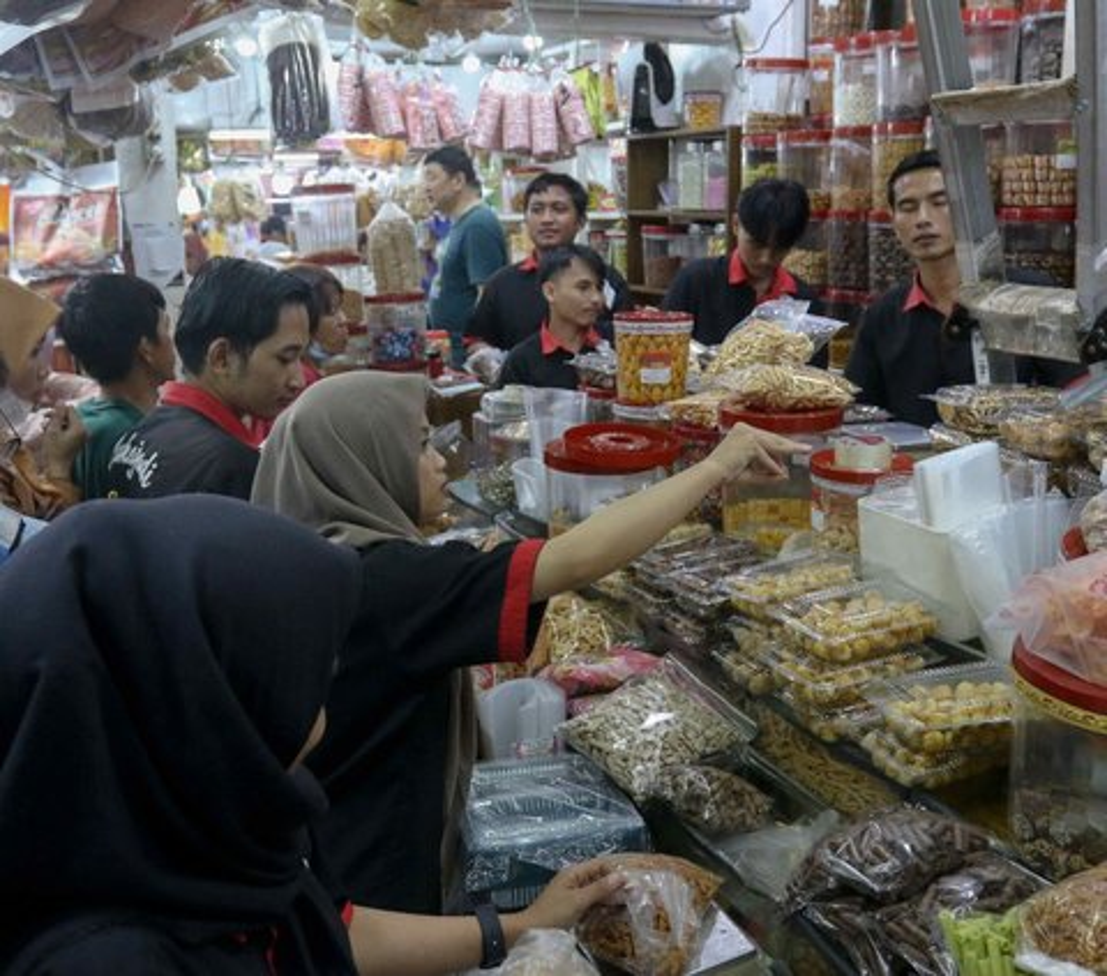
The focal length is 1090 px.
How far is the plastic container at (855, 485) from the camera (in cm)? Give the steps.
Opposite edges: (809, 469), (913, 469)
Real span ≈ 18.4 cm
Apparent span = 913 - 809 = 104 px
Depth = focal length * real span / apparent span = 1090 * 18.4 / 104 = 192.8 cm
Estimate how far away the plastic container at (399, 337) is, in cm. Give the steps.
Opposite edges: (396, 294), (396, 371)
Real span ≈ 34.5 cm
Apparent span = 371 - 294 = 77 px
Depth = focal length * real span / apparent span = 1090 * 34.5 / 77 = 488.4 cm
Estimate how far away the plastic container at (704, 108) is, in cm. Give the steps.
Opposite edges: (684, 110), (723, 110)
Real span ≈ 23.4 cm
Apparent span = 723 - 684 = 39 px
Depth = focal length * real span / apparent span = 1090 * 23.4 / 39 = 654.0 cm
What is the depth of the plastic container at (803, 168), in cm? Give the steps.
Opposite edges: (815, 128), (814, 214)
Real span ≈ 41.0 cm
Apparent span = sqrt((815 - 814)^2 + (214 - 128)^2) = 86 px
Depth = focal length * real span / apparent span = 1090 * 41.0 / 86 = 519.7 cm
